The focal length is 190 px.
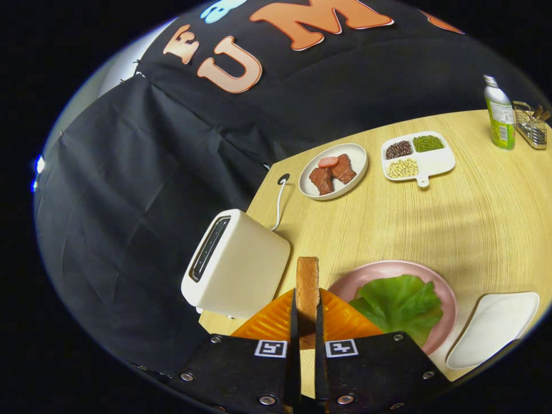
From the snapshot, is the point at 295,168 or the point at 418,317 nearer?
the point at 418,317

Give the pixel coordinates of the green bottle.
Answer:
(499,115)

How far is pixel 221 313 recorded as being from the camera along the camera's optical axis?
0.869 ft

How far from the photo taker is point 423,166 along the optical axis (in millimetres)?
271

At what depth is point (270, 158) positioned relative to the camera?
1.084m

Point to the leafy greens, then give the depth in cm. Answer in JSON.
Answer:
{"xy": [399, 305], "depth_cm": 17.1}

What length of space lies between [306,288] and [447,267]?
8.21 inches

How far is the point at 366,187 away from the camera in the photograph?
1.212 feet

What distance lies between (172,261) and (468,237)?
1.054m

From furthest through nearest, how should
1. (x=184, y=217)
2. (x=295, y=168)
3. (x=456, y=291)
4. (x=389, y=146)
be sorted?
(x=184, y=217), (x=295, y=168), (x=389, y=146), (x=456, y=291)

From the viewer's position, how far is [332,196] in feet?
1.336

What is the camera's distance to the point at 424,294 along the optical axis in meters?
0.152

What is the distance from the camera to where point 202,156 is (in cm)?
101.6

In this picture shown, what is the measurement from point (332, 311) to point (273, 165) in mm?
822

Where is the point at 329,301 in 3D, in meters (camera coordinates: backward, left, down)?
(-0.112, -0.035, 0.075)

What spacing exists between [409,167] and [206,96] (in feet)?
3.196

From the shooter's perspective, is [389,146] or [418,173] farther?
[389,146]

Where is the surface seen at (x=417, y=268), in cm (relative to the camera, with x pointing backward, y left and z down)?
(-17.1, -17.0, 8.7)

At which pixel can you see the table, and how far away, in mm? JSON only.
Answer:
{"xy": [452, 230], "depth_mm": 183}

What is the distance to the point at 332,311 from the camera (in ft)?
0.322

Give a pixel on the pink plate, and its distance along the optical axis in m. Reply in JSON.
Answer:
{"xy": [394, 268], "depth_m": 0.201}
